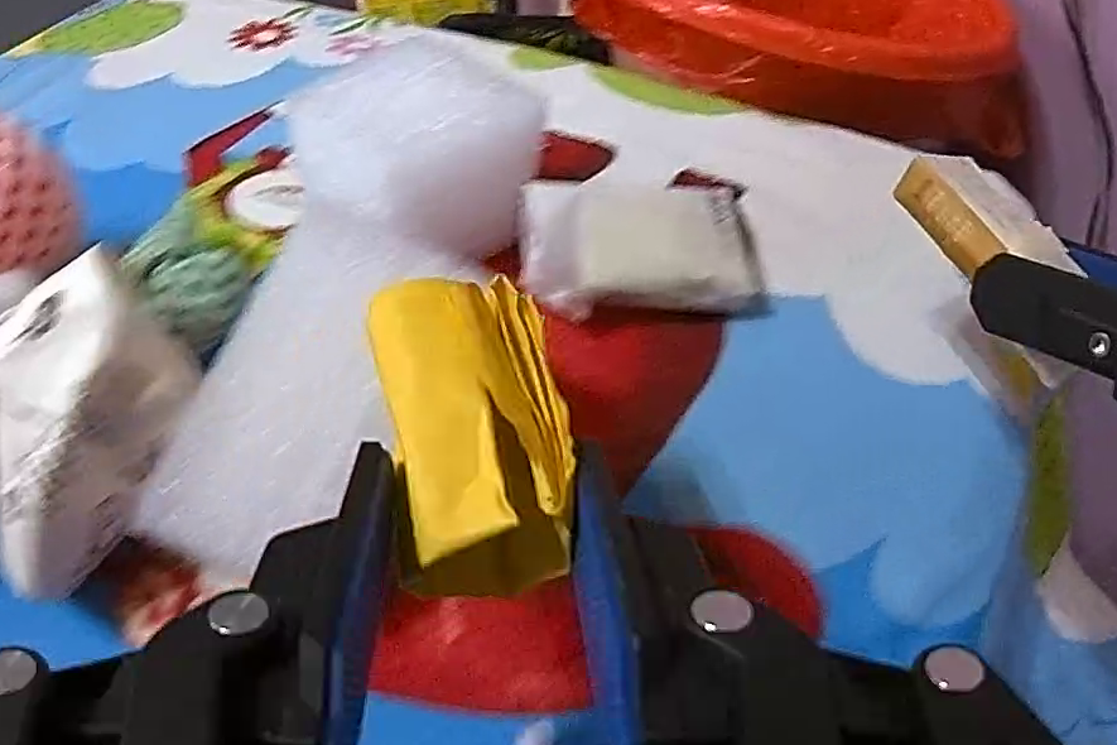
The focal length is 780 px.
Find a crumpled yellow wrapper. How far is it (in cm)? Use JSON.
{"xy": [471, 432], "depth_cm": 11.3}
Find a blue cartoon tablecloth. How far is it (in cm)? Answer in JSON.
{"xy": [863, 456], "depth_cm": 19.0}
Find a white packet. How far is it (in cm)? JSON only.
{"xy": [638, 248], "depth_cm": 22.3}
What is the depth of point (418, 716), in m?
0.148
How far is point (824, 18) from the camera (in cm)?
51.5
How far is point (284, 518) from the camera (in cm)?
15.4
